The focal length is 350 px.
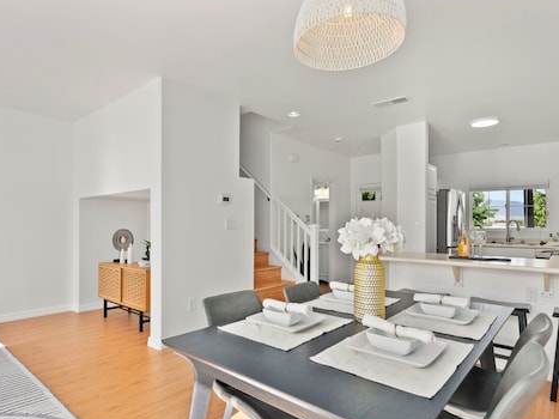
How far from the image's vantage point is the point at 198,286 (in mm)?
3737

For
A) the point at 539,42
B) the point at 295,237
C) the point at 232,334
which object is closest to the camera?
the point at 232,334

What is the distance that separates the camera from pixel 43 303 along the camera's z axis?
4.58 m

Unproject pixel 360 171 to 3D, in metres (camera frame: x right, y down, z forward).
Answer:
(1.67, -0.76, 7.46)

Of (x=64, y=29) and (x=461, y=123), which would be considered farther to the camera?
(x=461, y=123)

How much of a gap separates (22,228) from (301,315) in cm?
443

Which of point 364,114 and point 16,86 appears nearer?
point 16,86

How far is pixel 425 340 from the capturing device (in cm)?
126

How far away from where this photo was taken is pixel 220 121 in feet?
13.4

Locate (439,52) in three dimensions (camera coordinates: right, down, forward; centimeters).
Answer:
(130, -127, 301)

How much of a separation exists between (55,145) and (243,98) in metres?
2.80

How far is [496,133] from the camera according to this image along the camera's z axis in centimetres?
559

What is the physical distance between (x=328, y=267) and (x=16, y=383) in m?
5.27

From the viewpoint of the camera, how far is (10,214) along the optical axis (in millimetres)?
4324

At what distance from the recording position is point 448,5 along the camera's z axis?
2.40 metres

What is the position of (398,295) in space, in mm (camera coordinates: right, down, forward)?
(784, 575, 2364)

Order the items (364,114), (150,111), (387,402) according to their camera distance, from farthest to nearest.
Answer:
1. (364,114)
2. (150,111)
3. (387,402)

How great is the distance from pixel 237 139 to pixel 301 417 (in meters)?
3.62

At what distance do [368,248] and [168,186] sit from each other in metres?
2.44

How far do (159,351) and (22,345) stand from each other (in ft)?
4.75

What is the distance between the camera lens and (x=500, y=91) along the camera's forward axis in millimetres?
3895

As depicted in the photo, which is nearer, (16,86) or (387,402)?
(387,402)

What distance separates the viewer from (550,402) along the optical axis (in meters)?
2.51
